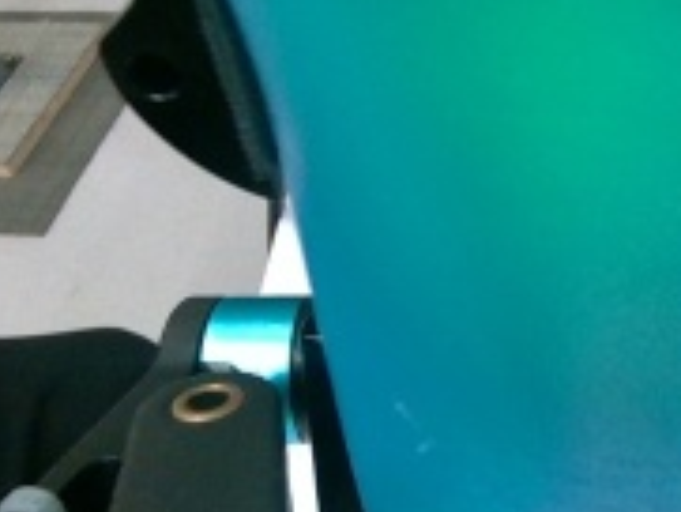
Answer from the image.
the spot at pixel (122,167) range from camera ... 55.3 in.
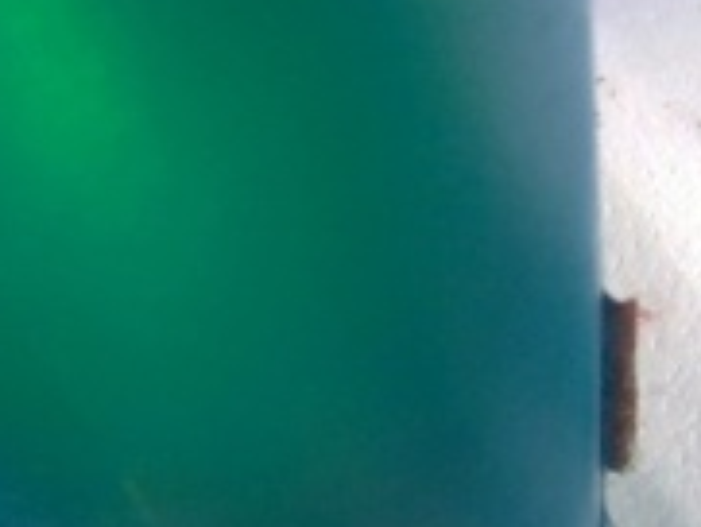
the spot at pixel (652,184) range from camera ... 8.1 in.
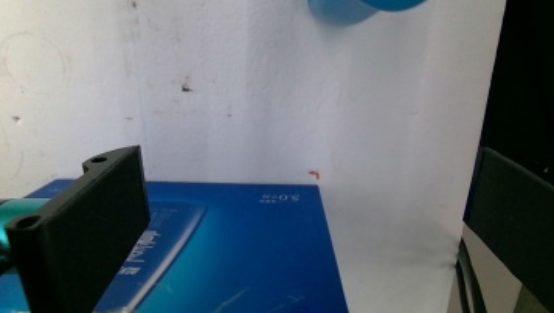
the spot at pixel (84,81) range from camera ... 11.1 in.
